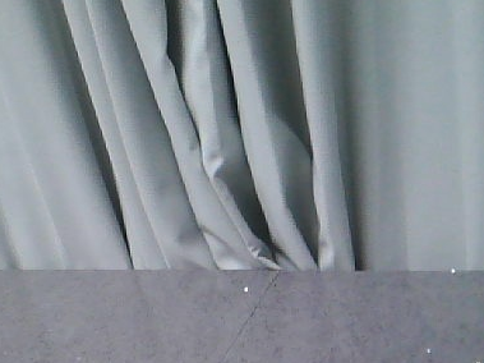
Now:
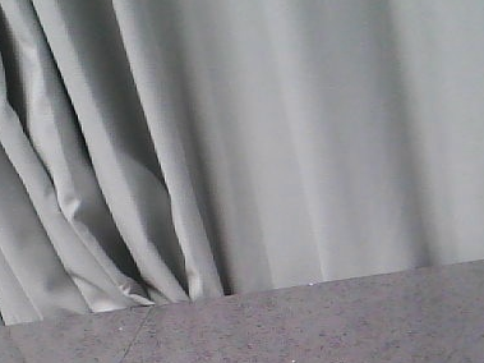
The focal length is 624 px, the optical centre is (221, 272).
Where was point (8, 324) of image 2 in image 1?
[137, 268]
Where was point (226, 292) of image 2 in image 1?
[358, 266]
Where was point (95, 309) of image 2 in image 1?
[221, 266]
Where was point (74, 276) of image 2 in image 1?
[205, 231]
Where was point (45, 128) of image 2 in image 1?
[199, 84]
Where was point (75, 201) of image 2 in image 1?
[219, 159]
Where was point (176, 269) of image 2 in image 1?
[309, 237]
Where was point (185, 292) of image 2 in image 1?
[315, 261]
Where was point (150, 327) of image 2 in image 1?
[276, 292]
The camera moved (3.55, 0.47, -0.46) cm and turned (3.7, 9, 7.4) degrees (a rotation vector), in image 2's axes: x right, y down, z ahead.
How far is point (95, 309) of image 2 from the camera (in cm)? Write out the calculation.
Match in image 1: (221, 266)
Lens distortion: small
With the camera's turn undone = (221, 266) rotated by (-3.7, -9, -7.4) degrees = (124, 313)
Shift in x = 124 - 95 = 29 px
Pixels from centre = 124 - 221 = -97 px
Depth = (focal length * move right - pixels from centre * move ahead) / shift = (624 * 3.55 - (-97) * (-0.46)) / 29 = (2215.2 - 44.62) / 29 = 2170.58 / 29 = 74.8 cm
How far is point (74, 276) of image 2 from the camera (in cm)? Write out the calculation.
Match in image 1: (205, 231)
Lens distortion: small
With the camera's turn undone = (205, 231) rotated by (-3.7, -9, -7.4) degrees = (103, 280)
Shift in x = 103 - 74 = 29 px
Pixels from centre = 103 - 221 = -118 px
Depth = (focal length * move right - pixels from centre * move ahead) / shift = (624 * 3.55 - (-118) * (-0.46)) / 29 = (2215.2 - 54.28) / 29 = 2160.92 / 29 = 74.5 cm
